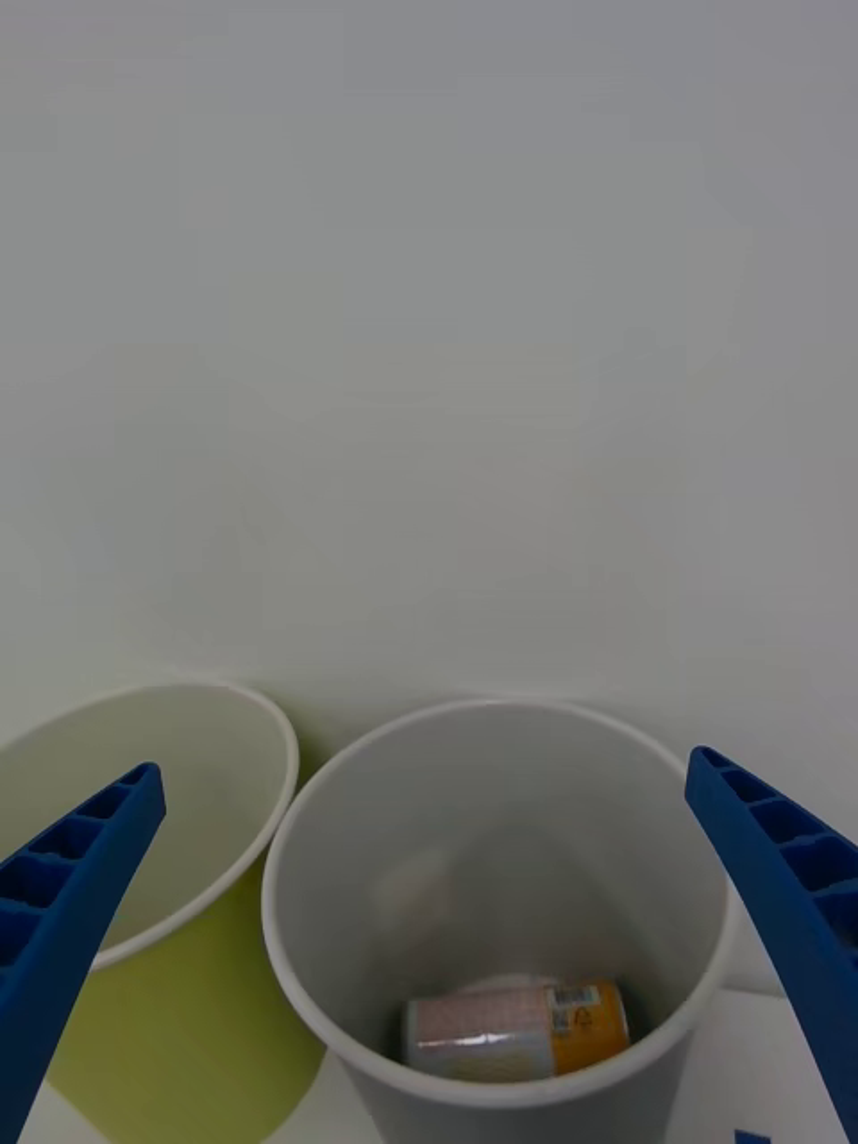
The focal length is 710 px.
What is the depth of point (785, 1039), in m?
0.43
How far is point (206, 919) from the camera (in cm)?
31.9
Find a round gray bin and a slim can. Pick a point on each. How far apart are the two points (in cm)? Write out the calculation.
Round gray bin: pixel (338, 1000), depth ≈ 34.6 cm
Slim can: pixel (519, 1023), depth ≈ 38.0 cm
Difference in the image plane ≈ 10.0 cm
Depth difference = 38.0 − 34.6 = 3.4 cm
Distance = √(difference in the image plane² + depth difference²) = √(10.0² + 3.4²) = 10.6 cm
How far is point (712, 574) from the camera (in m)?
0.34
